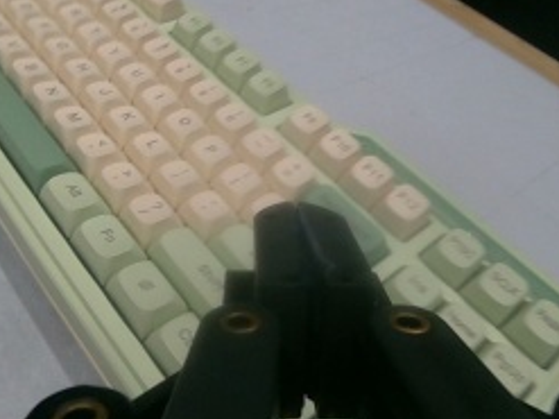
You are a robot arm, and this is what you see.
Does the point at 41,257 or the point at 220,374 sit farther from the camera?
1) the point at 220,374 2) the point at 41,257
2)
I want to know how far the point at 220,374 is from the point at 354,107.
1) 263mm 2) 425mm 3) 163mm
1)
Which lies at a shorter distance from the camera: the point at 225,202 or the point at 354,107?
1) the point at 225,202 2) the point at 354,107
1)
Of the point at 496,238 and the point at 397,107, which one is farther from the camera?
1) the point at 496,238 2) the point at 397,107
2)
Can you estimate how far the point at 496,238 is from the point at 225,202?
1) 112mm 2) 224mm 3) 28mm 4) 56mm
1)
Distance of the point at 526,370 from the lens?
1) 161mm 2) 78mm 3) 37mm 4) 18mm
1)
